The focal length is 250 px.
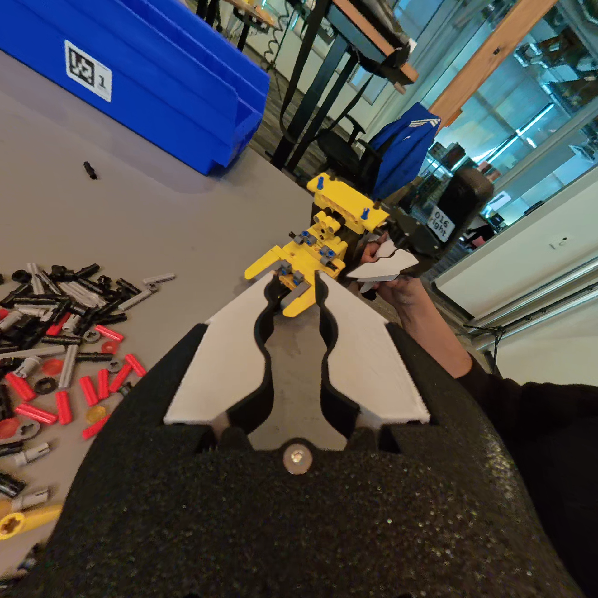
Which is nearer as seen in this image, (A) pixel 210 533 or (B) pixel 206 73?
(A) pixel 210 533

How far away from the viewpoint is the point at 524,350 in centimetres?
224.0

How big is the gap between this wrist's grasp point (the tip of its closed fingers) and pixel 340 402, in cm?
9.4

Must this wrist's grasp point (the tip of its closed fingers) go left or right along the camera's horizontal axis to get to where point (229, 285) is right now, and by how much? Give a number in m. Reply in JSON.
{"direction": "left", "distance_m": 0.065}

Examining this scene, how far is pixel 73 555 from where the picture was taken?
43mm

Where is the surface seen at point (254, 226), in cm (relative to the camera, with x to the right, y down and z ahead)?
(-5.6, -9.1, 31.4)

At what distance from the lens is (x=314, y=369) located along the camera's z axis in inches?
9.09

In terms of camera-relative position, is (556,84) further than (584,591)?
Yes

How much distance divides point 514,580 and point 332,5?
65.12 inches

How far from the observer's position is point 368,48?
1.12 meters

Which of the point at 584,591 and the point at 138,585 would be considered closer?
the point at 138,585

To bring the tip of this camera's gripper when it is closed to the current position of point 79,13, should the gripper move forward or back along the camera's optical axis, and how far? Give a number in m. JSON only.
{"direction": "forward", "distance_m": 0.065}

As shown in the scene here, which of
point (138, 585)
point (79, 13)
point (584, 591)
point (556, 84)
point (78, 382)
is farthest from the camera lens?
point (556, 84)

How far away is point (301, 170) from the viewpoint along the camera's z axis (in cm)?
273.7

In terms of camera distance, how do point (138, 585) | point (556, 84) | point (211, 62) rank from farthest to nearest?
point (556, 84), point (211, 62), point (138, 585)

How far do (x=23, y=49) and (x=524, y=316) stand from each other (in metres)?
3.06

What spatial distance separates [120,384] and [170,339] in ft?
0.13

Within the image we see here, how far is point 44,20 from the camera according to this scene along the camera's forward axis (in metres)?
0.22

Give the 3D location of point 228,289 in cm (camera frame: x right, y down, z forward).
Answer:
(-6.4, -0.8, 23.0)

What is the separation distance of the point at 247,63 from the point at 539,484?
24.75 inches

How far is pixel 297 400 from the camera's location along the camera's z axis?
0.662ft

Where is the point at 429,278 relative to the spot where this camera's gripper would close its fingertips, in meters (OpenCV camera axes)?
(1.623, -0.243, 2.963)

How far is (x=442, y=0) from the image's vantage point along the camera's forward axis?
4190mm

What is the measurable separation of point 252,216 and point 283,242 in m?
0.05

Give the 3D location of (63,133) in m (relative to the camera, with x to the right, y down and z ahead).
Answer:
(-0.215, -0.151, 0.229)

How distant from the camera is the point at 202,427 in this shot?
62mm
